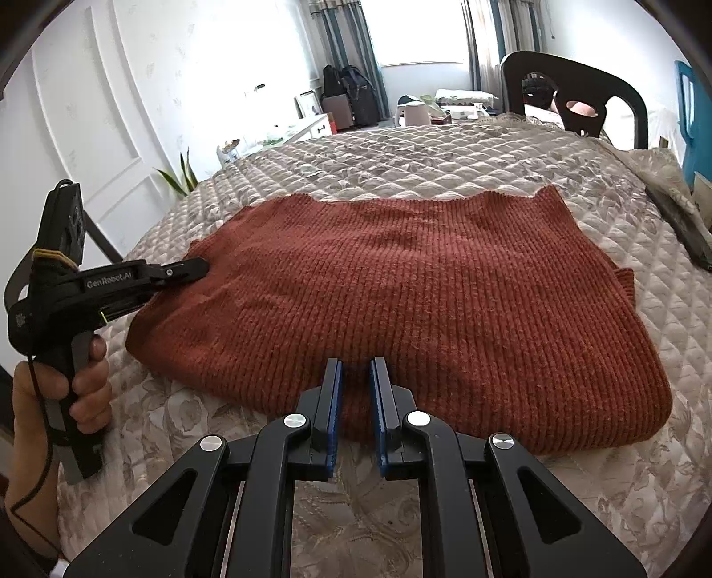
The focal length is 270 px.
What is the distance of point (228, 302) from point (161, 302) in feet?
0.24

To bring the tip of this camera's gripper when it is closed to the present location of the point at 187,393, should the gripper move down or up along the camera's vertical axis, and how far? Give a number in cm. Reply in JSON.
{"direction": "down", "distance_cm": 2.7}

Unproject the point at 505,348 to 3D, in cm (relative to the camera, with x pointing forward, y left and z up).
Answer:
(10.6, -6.6, -2.2)

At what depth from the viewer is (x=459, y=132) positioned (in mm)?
376

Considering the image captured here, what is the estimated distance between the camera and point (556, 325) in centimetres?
10.6

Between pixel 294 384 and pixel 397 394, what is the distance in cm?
5.3

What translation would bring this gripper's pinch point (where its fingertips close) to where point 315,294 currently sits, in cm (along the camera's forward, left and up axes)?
(2.1, 2.2, 3.9)

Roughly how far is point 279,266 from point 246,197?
23.6 cm

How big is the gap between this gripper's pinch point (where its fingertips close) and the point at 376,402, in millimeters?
42

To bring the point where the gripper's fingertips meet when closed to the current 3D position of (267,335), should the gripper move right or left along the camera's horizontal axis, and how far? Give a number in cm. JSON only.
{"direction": "left", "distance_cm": 4.6}

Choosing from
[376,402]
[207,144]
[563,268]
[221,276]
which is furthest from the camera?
[207,144]

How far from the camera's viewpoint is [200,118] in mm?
1409

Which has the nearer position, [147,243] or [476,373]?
[476,373]

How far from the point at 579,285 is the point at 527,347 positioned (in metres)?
0.06

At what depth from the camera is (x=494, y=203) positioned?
187 millimetres

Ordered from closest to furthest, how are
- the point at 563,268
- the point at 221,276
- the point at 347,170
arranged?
the point at 563,268
the point at 221,276
the point at 347,170

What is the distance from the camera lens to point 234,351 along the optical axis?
13.8cm

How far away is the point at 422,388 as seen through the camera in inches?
4.23

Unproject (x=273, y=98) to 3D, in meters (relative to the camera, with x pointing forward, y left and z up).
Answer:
(2.134, 0.815, 2.024)

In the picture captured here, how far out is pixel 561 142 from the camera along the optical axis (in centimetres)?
31.2

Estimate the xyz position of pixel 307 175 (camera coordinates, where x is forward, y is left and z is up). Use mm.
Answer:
(348, 64, 170)

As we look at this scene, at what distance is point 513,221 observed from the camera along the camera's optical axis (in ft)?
0.56

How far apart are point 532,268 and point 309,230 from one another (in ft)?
0.54

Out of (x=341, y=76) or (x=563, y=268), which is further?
(x=341, y=76)

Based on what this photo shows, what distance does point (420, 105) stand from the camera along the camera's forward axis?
1048 millimetres

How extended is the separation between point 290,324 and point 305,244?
0.07m
